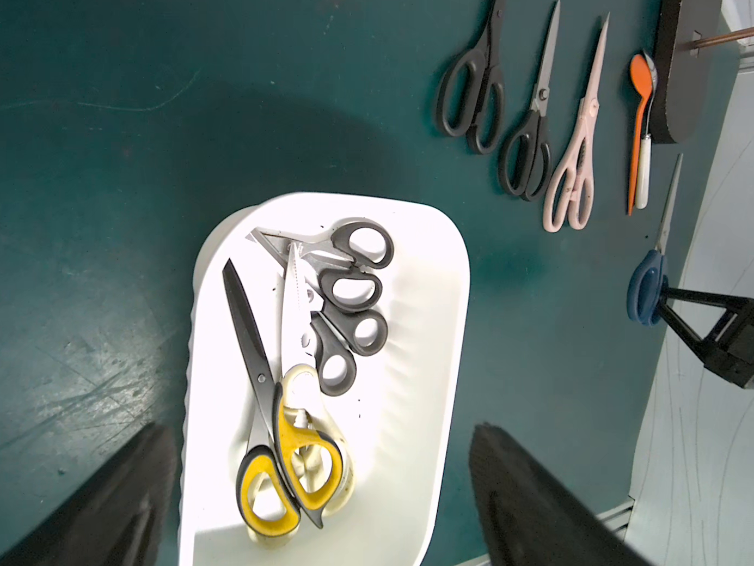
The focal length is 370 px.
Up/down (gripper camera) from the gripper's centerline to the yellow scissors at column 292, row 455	down
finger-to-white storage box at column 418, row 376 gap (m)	0.167
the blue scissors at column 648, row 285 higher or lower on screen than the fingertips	higher
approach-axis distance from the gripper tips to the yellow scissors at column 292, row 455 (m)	0.091
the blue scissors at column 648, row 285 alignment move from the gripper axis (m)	right: 0.330; down: 0.117
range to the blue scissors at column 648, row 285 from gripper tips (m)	0.430
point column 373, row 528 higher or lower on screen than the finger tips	lower
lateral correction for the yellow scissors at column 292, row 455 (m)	left: 0.021
